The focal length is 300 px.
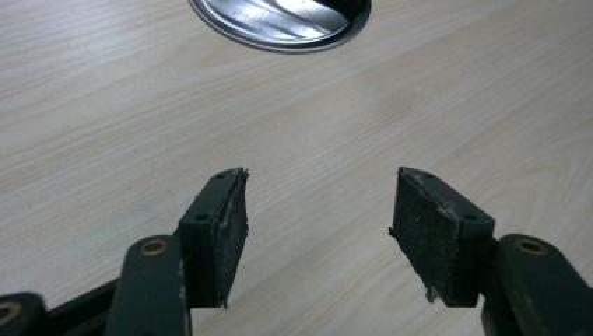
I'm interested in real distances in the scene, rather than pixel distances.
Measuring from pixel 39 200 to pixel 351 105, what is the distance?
0.180m

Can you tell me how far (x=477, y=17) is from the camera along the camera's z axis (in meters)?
0.267

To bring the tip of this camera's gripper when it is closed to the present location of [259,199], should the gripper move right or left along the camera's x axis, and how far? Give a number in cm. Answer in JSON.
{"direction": "left", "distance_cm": 3.0}

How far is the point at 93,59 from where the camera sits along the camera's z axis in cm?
18.4

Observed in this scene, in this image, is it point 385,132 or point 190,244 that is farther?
point 385,132

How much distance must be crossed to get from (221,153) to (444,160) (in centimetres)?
14.0

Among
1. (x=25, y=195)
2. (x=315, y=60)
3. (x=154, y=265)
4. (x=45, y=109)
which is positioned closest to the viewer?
(x=154, y=265)

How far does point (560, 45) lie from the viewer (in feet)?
0.876

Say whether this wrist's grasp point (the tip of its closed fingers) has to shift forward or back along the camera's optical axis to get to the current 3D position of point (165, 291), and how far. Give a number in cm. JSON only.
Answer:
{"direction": "back", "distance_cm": 5.8}

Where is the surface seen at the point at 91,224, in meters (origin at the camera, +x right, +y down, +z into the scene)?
(-0.098, 0.027, 0.144)

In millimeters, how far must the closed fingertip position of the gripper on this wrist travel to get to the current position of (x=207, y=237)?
54

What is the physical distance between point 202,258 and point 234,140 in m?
0.114

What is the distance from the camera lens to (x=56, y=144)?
0.519ft

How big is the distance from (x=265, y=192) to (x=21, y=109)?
0.139m

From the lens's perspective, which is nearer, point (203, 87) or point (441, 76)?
point (203, 87)

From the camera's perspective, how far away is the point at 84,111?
0.169 meters

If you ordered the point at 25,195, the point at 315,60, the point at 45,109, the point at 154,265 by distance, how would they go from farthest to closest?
the point at 315,60, the point at 45,109, the point at 25,195, the point at 154,265

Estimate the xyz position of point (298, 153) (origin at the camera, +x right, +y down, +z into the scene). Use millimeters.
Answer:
(1, -9, 181)

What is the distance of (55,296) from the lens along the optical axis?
0.130m

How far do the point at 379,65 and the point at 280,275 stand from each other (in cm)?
16.4

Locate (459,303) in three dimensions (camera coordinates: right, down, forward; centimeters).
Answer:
(4.0, 3.3, 7.5)

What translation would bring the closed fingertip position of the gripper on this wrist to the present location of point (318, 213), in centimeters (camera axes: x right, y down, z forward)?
(0.2, 1.7, 5.3)

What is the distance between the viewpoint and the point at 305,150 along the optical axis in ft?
0.597

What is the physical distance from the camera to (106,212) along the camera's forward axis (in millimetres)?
148

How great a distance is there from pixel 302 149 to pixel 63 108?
0.136m

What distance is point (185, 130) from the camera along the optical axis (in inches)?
6.86
